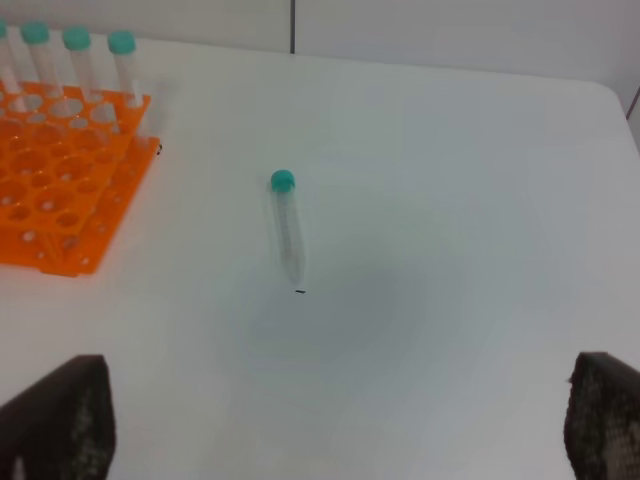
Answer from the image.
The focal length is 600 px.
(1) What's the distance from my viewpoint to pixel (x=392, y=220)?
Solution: About 52.4 cm.
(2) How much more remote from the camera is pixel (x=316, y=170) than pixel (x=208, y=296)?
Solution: About 10.2 cm.
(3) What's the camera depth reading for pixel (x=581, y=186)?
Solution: About 55.2 cm.
